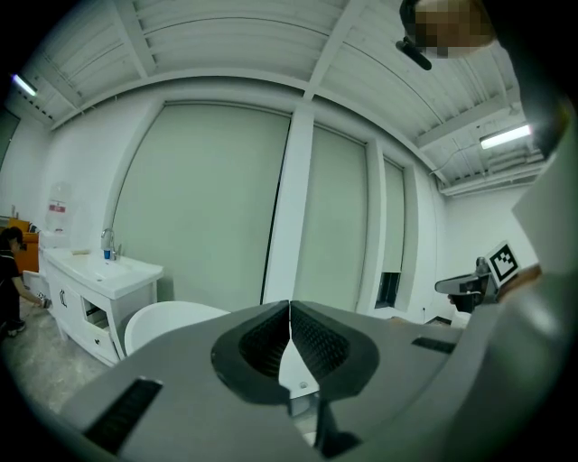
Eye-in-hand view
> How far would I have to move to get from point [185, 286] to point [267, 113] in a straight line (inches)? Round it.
78 in
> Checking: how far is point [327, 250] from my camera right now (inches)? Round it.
52 in
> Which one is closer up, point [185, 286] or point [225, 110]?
point [185, 286]
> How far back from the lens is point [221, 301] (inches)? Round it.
41 in
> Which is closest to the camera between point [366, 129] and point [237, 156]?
point [237, 156]
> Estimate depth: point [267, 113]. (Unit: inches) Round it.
50 in
